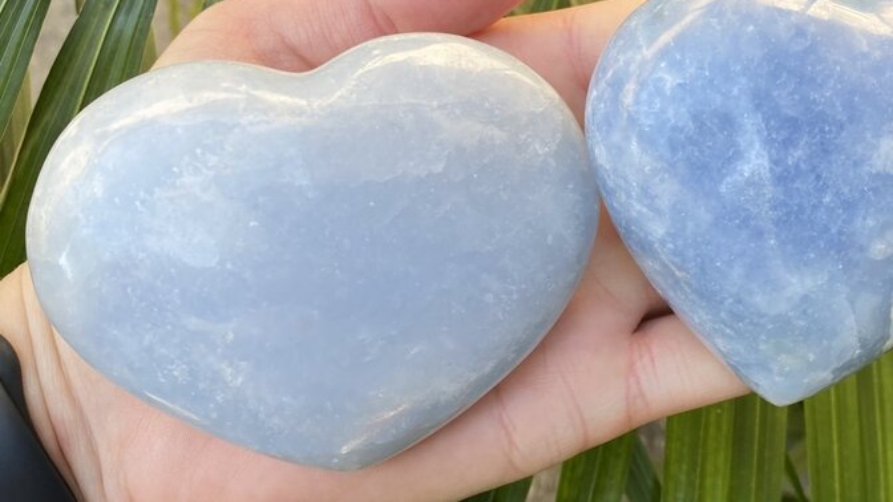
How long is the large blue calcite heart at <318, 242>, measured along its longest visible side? 9.2 cm.
